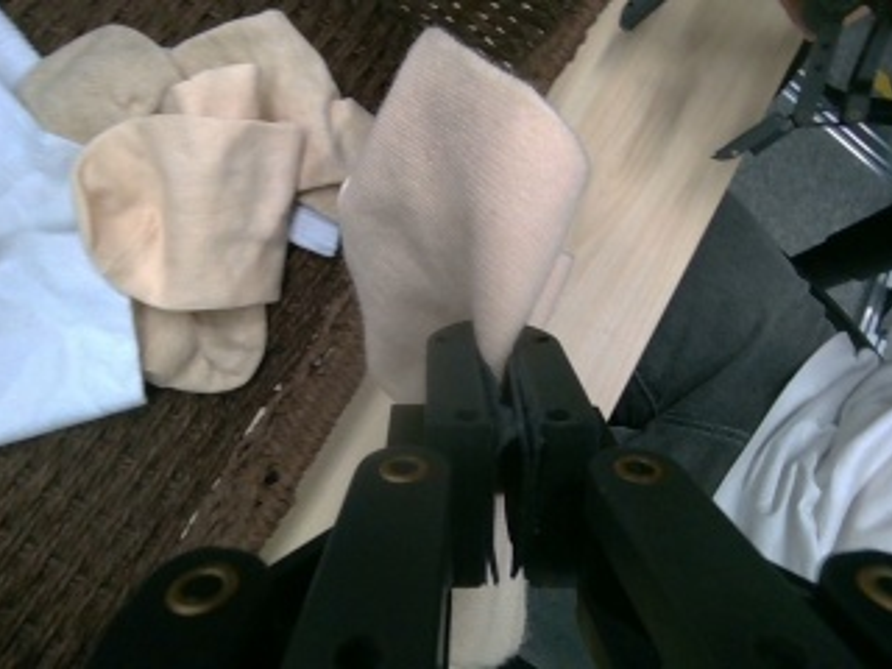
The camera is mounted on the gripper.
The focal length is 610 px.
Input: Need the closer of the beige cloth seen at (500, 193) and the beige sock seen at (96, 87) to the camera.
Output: the beige cloth
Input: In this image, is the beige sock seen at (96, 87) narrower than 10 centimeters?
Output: yes
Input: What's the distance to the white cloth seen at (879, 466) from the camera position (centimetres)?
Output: 37.6 centimeters
